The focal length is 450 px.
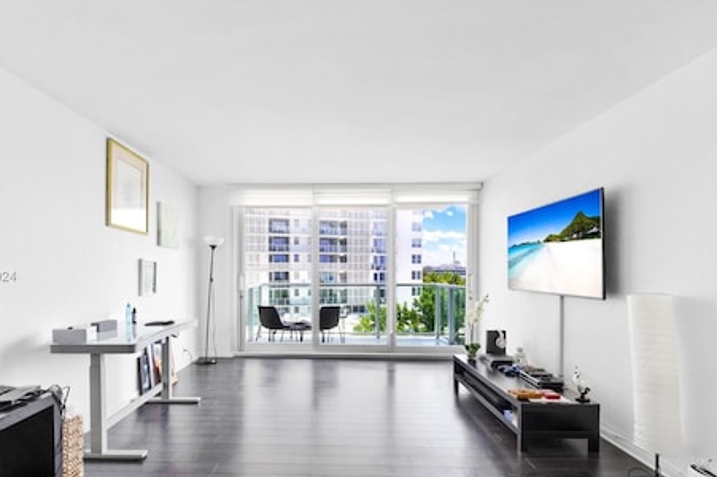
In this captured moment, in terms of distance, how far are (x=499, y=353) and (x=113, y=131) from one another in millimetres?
4095

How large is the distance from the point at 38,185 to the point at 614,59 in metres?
3.52

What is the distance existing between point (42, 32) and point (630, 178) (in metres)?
3.59

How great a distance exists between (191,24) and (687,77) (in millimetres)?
2737

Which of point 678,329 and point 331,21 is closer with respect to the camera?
point 331,21

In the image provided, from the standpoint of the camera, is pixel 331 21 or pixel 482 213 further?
pixel 482 213

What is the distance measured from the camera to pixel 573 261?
365cm

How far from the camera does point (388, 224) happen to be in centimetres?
640

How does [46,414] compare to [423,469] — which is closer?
[46,414]

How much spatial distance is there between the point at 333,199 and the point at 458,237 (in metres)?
1.85

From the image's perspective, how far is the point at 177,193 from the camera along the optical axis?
537 cm

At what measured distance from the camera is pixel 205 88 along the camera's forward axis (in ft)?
9.47

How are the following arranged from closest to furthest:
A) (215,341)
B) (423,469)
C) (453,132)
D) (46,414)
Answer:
(46,414) < (423,469) < (453,132) < (215,341)

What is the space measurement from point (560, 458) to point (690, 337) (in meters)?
1.10

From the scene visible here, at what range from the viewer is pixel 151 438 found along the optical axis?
310cm

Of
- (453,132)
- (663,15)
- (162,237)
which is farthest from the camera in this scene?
(162,237)

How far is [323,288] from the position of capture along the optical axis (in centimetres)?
645

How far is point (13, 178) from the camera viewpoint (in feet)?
8.35

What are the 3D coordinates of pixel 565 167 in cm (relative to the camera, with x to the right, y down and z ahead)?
(176, -59, 412)

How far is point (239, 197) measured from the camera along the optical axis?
6.23 m

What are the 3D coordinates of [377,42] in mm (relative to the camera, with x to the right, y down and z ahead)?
(83, -986, 2401)

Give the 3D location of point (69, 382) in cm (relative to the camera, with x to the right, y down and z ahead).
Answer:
(-207, 103, 296)

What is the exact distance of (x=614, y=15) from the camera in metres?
2.24
